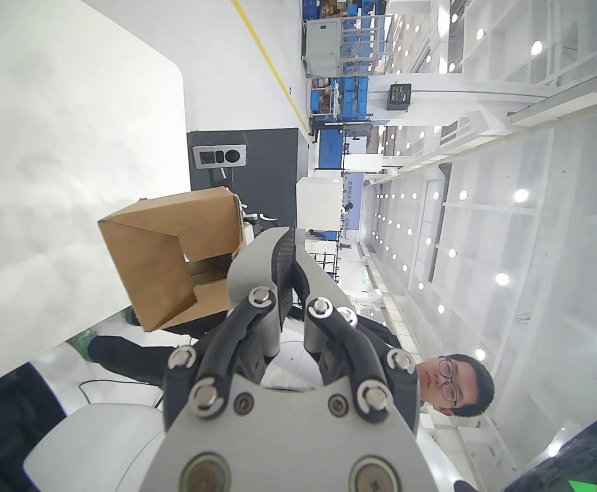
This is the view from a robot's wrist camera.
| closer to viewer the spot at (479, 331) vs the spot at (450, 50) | The spot at (479, 331). |
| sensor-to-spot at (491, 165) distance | 14.9 ft. |
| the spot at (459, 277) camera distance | 16.0 ft. |
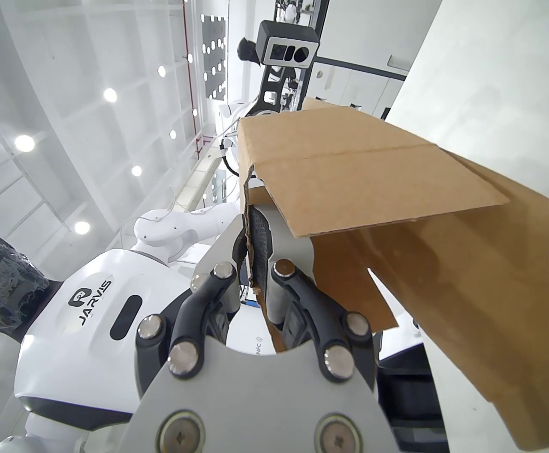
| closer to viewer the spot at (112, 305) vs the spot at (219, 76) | The spot at (112, 305). |
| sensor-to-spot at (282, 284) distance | 0.3 ft. |
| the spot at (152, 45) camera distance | 13.4 ft. |
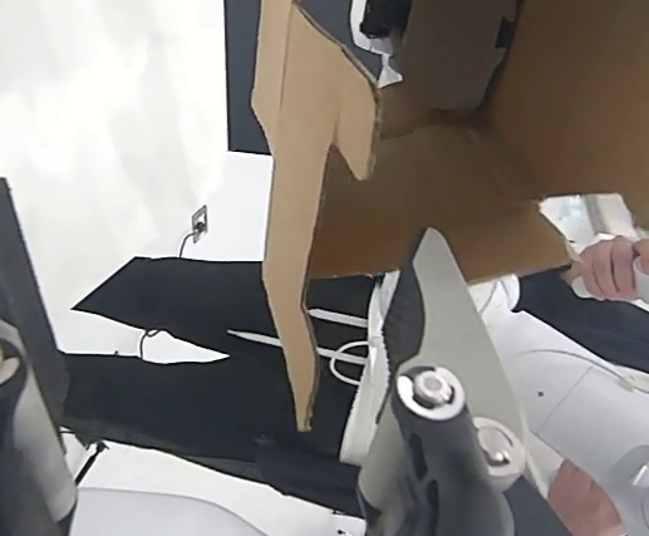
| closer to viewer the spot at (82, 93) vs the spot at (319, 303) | The spot at (82, 93). |
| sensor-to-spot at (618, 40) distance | 0.4 ft. |
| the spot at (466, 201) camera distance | 0.6 ft. |
